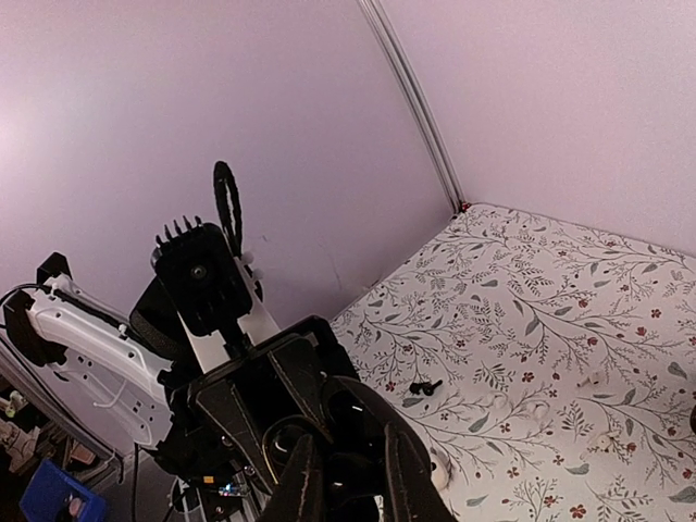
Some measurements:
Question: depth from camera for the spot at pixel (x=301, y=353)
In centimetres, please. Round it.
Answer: Maybe 17 cm.

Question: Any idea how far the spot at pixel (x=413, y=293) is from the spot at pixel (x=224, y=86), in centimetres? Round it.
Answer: ~52 cm

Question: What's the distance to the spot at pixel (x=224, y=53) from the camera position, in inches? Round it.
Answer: That's 23 in.

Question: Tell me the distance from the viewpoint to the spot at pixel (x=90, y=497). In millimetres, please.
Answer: Somewhere near 507 mm.

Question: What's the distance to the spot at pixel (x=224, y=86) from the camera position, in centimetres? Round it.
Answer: Estimated at 60 cm.

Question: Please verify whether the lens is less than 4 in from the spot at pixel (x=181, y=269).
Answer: no

